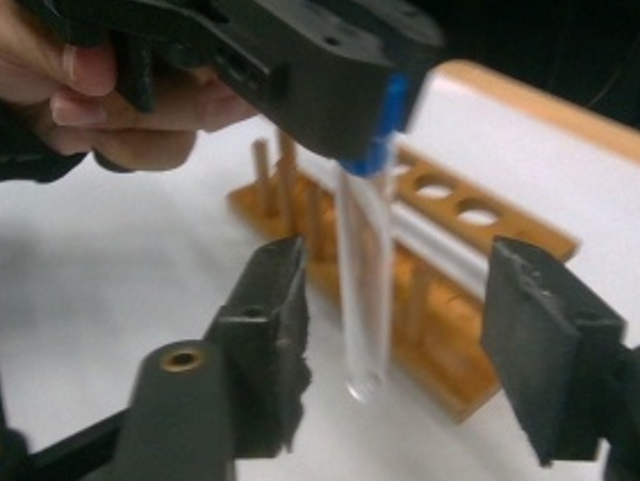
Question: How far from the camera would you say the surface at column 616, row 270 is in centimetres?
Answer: 32.6 centimeters

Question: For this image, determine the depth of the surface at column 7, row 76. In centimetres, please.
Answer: 18.7 centimeters

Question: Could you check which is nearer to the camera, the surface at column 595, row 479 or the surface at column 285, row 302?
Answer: the surface at column 285, row 302

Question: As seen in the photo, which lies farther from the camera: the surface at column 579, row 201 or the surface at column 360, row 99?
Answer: the surface at column 579, row 201

